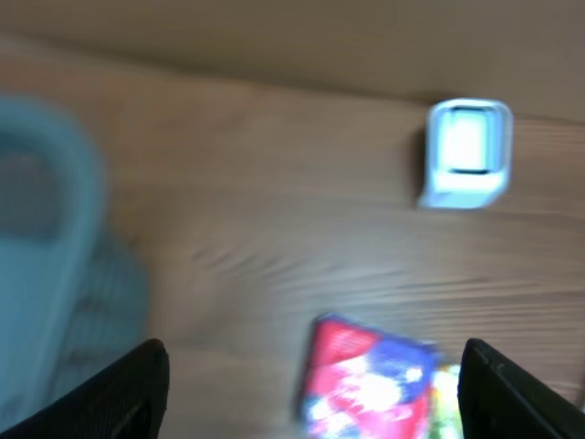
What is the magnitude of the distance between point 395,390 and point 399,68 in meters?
0.407

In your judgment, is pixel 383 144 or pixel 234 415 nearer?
pixel 234 415

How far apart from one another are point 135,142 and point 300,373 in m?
0.373

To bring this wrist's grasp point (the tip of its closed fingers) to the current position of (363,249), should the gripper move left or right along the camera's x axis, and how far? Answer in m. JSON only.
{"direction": "right", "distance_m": 0.090}

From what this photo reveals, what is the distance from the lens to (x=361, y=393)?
1.312ft

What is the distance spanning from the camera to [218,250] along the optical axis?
0.505m

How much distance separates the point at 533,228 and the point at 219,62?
500 millimetres

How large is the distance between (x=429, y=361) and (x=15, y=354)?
446 mm

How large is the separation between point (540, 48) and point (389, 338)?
0.396 metres

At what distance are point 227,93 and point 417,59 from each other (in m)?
0.268

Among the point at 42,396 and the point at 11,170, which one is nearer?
the point at 42,396

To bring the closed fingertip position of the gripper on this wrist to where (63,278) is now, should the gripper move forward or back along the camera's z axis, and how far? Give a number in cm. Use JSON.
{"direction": "forward", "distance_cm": 11.2}

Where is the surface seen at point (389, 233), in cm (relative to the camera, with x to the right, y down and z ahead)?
(12.9, 1.9, 52.1)

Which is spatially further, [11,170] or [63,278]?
[11,170]

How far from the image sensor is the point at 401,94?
0.583m

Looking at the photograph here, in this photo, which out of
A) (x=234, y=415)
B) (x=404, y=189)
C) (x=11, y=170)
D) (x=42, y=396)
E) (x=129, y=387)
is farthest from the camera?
(x=404, y=189)

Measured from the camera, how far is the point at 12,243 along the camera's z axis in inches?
18.37

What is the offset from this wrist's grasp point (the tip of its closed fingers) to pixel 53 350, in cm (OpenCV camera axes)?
(-12.3, 3.1, 10.6)

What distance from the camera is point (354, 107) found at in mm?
580

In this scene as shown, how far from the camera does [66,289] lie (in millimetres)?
207

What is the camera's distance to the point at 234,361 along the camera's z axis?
18.25 inches

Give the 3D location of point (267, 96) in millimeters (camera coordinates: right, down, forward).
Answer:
(-36, -178, 579)

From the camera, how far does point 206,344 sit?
46.8 centimetres

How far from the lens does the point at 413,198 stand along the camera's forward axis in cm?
53.8

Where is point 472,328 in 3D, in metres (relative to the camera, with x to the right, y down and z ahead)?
(0.226, 0.137, 0.485)

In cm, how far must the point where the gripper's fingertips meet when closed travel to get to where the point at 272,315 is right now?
39.6

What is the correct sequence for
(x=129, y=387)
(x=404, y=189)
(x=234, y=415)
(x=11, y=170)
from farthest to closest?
1. (x=404, y=189)
2. (x=234, y=415)
3. (x=11, y=170)
4. (x=129, y=387)
